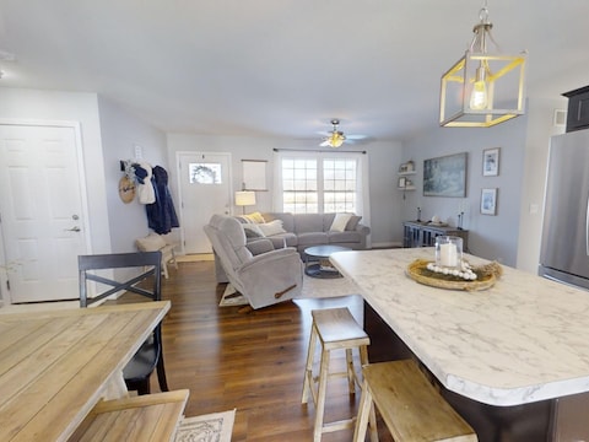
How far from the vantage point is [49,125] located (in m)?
3.55

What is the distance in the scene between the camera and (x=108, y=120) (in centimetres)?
377

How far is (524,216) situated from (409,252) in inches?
95.6

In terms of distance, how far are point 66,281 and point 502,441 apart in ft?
14.3

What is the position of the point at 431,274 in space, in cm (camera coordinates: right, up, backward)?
(66, -25, -128)

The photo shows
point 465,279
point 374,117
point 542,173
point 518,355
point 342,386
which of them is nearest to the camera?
point 518,355

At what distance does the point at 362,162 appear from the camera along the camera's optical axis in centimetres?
617

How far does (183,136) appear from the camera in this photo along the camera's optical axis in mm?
5935

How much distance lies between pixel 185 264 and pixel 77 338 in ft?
14.4

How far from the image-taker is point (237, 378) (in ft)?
6.92

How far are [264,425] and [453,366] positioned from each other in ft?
4.60

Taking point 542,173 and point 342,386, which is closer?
point 342,386

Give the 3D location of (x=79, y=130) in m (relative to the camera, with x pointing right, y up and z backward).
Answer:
(-2.34, 1.01, -3.57)

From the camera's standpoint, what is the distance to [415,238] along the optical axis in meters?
5.05

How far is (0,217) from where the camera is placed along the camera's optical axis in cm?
362

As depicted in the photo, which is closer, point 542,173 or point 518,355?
point 518,355

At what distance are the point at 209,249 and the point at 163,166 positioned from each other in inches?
71.1

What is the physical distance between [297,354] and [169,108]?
137 inches

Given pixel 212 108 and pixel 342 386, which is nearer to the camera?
pixel 342 386

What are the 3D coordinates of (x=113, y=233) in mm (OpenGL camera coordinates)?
(-2108, -154, -3775)

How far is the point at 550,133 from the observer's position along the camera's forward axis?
3.06 meters

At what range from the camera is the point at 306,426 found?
1.63m

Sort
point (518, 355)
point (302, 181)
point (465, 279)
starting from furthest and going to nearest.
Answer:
point (302, 181), point (465, 279), point (518, 355)
